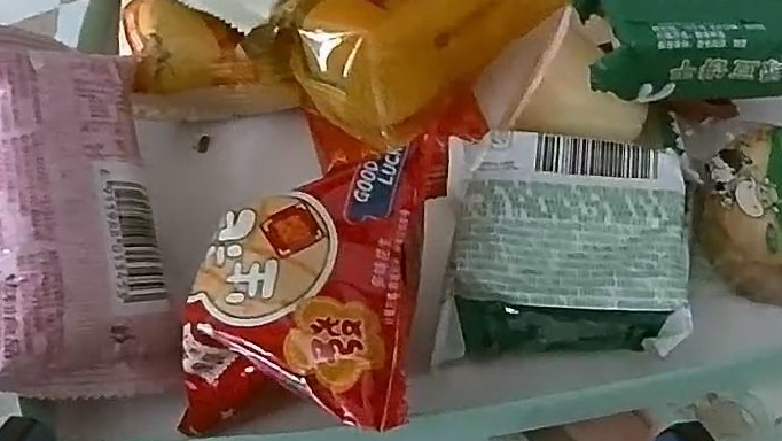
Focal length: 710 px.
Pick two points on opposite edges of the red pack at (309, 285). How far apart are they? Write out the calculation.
Actual span ≈ 4.9 cm
Edges: (199, 269), (413, 300)
Span in pixels = √((413 − 199)² + (300 − 269)²) = 216 px
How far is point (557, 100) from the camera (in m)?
0.189
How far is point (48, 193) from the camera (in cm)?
16.2
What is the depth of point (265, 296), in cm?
14.6
